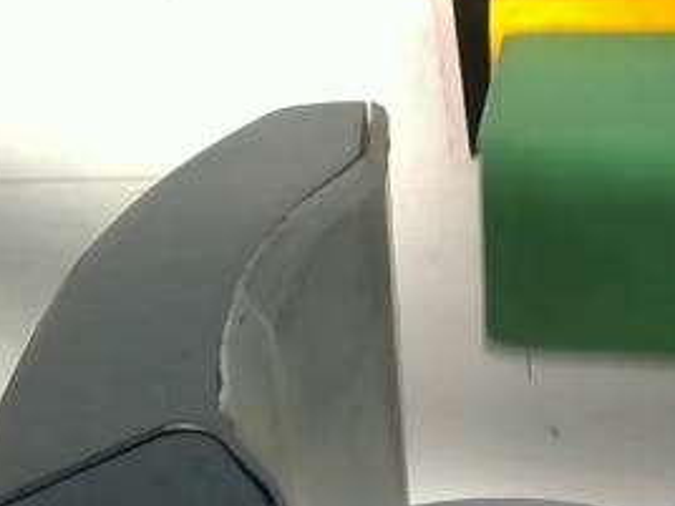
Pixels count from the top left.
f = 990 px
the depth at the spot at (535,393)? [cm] 32.4 cm
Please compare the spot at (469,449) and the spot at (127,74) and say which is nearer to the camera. the spot at (127,74)
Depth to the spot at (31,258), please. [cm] 34.1 cm
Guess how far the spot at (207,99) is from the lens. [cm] 28.7 cm
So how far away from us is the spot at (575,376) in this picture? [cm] 31.6 cm
